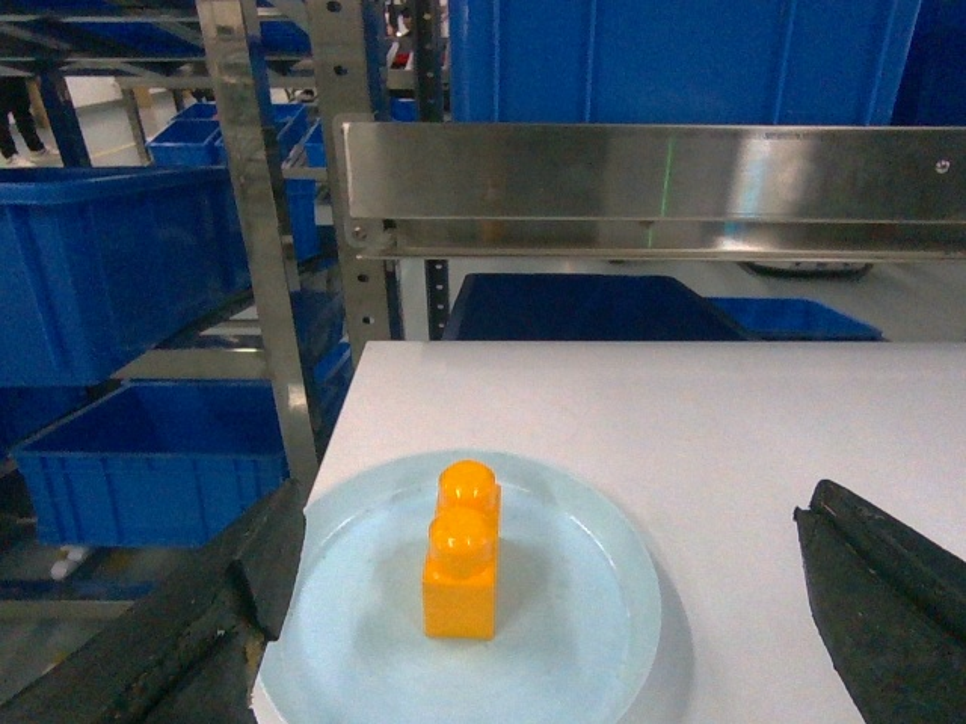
The length of the orange-yellow block is what? Measure in centimeters. Round it. Tell me briefly.
Answer: The maximum extent of the orange-yellow block is roughly 8 cm.
Give the depth of the pale blue plate relative to the camera. Measure in centimeters. Round it. Tell me briefly.
Answer: The pale blue plate lies at roughly 29 cm from the camera.
Width of the orange-yellow block greater than 6.2 cm? (yes/no)
Answer: no
Distance from the pale blue plate to the orange-yellow block? Measure in centimeters. Round it. Tell me briefly.
Answer: The 3D distance between the orange-yellow block and the pale blue plate comes to 8 cm.
